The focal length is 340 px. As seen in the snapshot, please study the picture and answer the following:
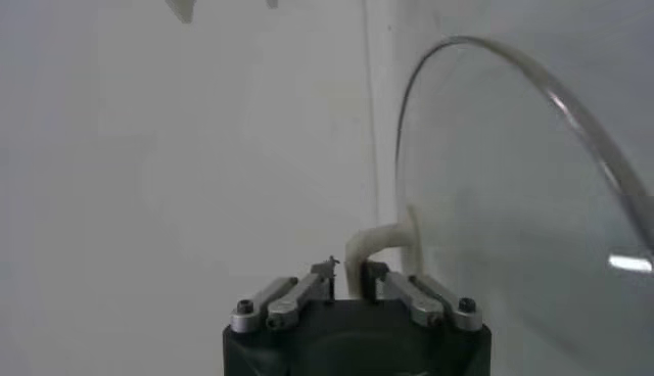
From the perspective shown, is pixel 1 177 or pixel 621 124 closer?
pixel 621 124

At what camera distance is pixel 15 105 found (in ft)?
1.681

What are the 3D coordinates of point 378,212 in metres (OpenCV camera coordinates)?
(0.086, 0.031, 0.562)

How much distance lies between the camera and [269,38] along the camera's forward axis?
1.872 ft

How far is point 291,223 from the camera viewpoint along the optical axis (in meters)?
0.538

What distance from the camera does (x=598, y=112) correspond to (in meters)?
0.167

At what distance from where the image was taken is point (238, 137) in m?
0.544

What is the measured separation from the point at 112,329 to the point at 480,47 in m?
0.579

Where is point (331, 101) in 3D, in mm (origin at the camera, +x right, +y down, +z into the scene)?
(8, -154, 568)

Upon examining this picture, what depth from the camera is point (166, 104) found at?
0.538m

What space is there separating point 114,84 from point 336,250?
0.443 m

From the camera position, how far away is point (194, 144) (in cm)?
53.5

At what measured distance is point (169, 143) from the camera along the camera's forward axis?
0.531m

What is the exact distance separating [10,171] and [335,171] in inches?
19.28

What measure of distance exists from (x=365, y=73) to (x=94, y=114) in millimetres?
442

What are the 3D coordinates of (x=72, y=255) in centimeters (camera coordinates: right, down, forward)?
(-37.9, 9.3, 49.6)

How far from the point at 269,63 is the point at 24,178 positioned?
41.2cm

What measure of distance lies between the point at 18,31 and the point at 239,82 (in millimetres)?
345

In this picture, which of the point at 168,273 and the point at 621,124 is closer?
the point at 621,124

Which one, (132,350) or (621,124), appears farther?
(132,350)

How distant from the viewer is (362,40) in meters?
0.586
